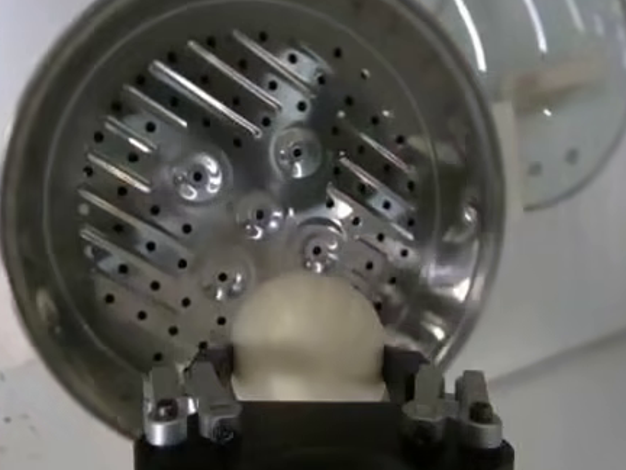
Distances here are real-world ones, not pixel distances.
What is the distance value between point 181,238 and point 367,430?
8.37 inches

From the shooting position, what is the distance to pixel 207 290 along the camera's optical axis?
1.090 feet

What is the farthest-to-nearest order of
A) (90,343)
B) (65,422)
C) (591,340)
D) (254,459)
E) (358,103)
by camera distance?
(591,340) > (65,422) > (358,103) > (90,343) > (254,459)

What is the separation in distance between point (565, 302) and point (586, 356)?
8.5 cm

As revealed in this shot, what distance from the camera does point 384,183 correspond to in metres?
0.351

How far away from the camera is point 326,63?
32.9 centimetres

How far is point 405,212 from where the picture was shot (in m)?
0.355

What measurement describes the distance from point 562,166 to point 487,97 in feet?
1.111

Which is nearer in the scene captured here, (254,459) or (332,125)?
(254,459)

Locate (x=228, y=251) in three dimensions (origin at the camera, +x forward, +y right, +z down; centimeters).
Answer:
(33.3, -6.0, 1.2)

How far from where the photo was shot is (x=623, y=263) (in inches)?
24.91

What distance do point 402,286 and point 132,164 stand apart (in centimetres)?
21.0

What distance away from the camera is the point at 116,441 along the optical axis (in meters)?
0.472

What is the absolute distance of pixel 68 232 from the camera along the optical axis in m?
0.291

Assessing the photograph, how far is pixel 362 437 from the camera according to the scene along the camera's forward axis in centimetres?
14.8

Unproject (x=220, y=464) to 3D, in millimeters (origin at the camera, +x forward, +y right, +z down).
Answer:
(133, -26, 66)

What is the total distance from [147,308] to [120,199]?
0.251 feet

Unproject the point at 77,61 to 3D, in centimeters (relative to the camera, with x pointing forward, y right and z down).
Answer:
(24.7, -12.6, -9.2)

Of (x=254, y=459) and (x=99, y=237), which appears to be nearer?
(x=254, y=459)

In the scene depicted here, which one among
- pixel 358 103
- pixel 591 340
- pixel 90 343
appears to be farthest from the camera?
pixel 591 340

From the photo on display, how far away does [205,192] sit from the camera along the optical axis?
0.323 m

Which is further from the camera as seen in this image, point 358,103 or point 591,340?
point 591,340

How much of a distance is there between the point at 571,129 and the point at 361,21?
377 millimetres
